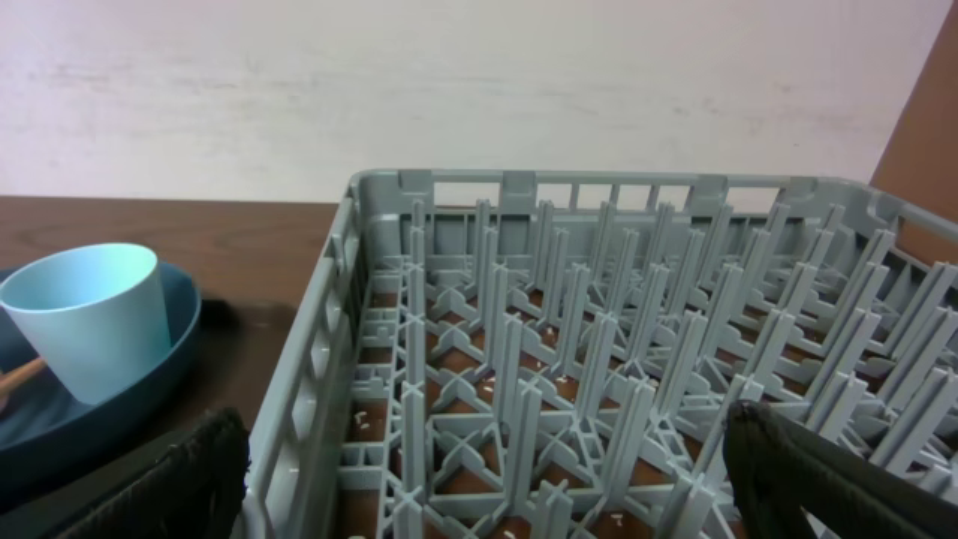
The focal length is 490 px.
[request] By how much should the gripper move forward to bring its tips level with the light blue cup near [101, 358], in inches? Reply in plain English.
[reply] The forward offset of the light blue cup near [101, 358] from the gripper's fingertips along the gripper's pointing direction is 6.3 in.
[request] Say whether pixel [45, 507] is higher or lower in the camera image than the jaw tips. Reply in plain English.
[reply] In the camera image, pixel [45, 507] appears lower than the jaw tips.
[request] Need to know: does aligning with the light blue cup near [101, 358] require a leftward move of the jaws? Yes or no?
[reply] Yes
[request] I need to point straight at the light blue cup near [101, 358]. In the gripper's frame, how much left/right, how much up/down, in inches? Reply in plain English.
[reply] The alignment correction needed for the light blue cup near [101, 358] in gripper coordinates is 8.6 in left and 3.7 in down.
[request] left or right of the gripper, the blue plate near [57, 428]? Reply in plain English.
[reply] From the hand's current position, the blue plate near [57, 428] is to the left.
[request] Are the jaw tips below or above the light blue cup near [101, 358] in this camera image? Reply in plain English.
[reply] In the camera image, the jaw tips are below the light blue cup near [101, 358].
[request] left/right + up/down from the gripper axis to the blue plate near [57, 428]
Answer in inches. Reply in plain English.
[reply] The sideways and vertical offset from the gripper's axis to the blue plate near [57, 428] is 8.1 in left and 3.9 in down.
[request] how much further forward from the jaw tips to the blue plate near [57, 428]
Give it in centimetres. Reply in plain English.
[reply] The approach depth from the fingertips to the blue plate near [57, 428] is about 10.8 cm.
